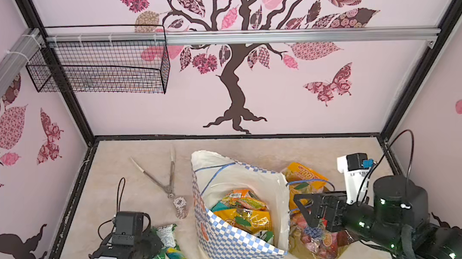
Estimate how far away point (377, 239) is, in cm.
51.7
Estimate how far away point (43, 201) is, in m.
0.971
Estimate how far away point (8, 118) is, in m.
0.817
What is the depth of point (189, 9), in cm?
89.9
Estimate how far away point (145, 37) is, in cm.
93.6
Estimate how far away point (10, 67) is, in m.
0.770
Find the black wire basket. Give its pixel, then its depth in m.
(91, 67), 1.241 m
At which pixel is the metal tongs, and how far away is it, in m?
(170, 193), 1.061 m
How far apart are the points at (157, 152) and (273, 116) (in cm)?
47.1
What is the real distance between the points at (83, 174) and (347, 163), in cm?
99.3
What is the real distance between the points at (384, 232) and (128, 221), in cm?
51.5
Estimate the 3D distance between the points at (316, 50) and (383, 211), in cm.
69.8
